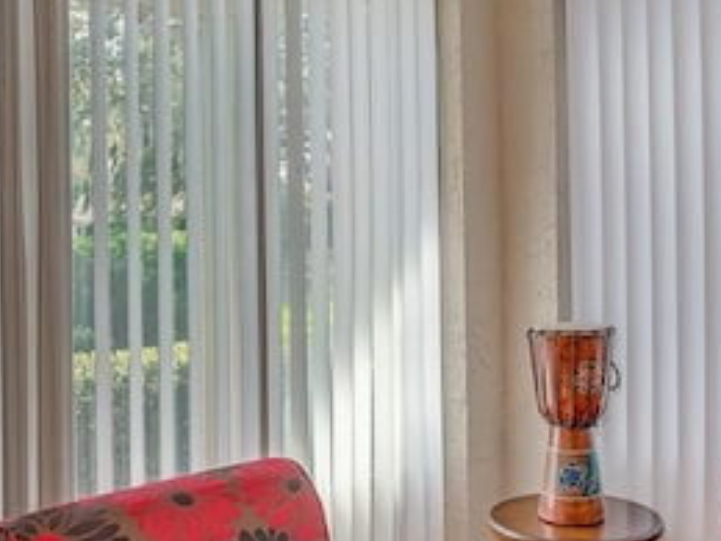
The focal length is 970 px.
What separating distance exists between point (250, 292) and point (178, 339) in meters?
0.24

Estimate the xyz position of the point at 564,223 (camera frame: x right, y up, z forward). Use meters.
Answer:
(0.65, 0.16, 3.13)

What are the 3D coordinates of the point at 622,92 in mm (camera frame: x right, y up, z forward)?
(796, 544, 2929)

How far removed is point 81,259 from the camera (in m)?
2.14

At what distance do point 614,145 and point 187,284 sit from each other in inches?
55.4

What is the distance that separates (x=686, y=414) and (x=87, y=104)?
6.15ft

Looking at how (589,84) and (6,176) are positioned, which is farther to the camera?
(589,84)

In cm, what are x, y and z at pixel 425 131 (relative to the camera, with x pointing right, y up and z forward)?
(20, 44, 302)

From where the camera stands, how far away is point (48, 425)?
2.11m

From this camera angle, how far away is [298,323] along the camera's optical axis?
2.63m

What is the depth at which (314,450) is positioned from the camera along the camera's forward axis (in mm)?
2699

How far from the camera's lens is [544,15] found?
3079 mm

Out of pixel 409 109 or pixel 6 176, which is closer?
pixel 6 176

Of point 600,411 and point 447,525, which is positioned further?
point 447,525

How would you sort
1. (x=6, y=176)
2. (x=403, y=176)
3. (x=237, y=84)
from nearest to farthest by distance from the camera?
(x=6, y=176) < (x=237, y=84) < (x=403, y=176)

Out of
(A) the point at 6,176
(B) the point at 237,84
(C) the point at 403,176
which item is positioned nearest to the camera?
(A) the point at 6,176

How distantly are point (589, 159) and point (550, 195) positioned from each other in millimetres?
173

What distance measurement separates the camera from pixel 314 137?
8.70 ft

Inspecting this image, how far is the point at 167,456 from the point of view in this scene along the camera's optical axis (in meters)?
2.33

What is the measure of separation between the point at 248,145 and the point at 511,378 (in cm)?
132

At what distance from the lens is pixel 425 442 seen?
3.10 m

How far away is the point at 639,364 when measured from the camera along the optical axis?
2.96 meters

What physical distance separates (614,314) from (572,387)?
0.46 m
